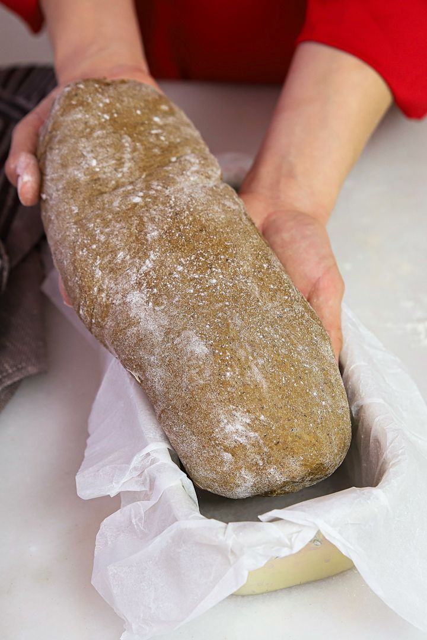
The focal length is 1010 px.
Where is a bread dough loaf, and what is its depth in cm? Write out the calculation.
Location: (188, 294)
Endpoints: (67, 86), (304, 486)
Apparent size = √((304 − 67)² + (486 − 86)²) = 465 px
Physical size ≈ 26.0 cm
Distance = focal length × physical size ÷ apparent size = 1010 × 26.0 ÷ 465 = 56.5 cm
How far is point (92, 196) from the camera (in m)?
0.60
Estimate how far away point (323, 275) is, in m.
0.62
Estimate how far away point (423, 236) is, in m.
0.76
